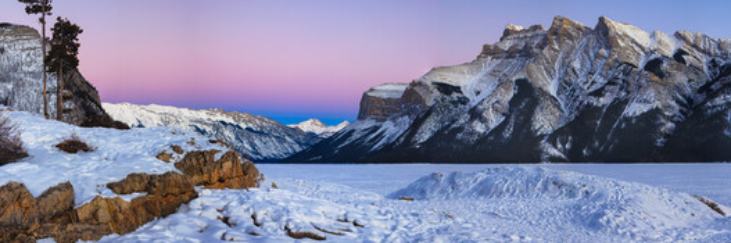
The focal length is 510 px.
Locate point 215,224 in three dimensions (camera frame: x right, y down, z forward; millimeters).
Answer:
(-3991, 2749, 13893)

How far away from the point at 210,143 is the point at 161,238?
23.9 feet

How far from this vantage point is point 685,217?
904 inches

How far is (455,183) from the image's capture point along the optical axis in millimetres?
35091

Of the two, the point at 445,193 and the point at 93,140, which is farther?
the point at 445,193

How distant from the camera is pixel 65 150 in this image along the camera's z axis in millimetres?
16931

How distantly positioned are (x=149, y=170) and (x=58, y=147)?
4.17 m

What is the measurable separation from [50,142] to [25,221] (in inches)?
291

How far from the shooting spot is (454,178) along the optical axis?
36.2m

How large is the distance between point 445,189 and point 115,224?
24851 mm

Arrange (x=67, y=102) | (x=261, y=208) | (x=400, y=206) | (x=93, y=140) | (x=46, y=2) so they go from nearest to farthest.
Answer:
(x=261, y=208) < (x=93, y=140) < (x=400, y=206) < (x=46, y=2) < (x=67, y=102)

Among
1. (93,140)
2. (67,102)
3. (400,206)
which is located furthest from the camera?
(67,102)

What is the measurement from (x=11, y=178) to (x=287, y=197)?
8103 millimetres

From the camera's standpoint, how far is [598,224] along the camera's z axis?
2042 cm

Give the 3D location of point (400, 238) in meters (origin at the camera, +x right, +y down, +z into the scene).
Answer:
(1.05, 3.47, 15.10)

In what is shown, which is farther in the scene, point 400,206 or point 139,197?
point 400,206

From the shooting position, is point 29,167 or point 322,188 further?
point 322,188

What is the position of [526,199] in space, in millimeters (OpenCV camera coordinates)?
(9236, 4454, 28644)

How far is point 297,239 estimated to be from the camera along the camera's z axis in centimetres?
1375

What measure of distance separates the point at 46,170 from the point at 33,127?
718cm

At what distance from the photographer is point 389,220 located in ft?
56.9

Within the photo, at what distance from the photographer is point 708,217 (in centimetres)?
2348

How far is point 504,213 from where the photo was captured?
23418 mm
